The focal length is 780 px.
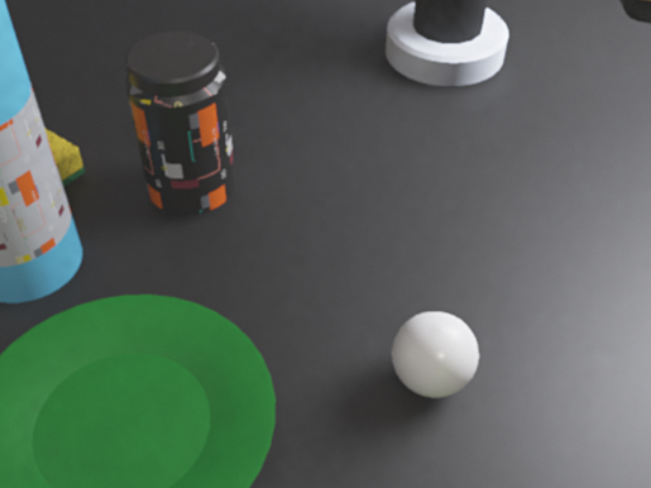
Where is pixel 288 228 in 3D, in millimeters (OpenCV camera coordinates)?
(-30, -13, 645)

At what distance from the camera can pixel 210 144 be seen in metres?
0.607

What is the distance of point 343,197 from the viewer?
2.203ft

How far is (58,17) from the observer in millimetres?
881

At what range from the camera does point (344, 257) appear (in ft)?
2.041

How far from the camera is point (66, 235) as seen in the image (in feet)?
1.912

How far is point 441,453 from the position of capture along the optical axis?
501mm

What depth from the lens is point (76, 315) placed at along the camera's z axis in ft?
1.827

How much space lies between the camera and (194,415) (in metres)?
0.513

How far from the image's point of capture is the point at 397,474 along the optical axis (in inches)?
19.28

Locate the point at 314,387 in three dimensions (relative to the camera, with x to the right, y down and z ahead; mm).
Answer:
(-8, 99, 535)
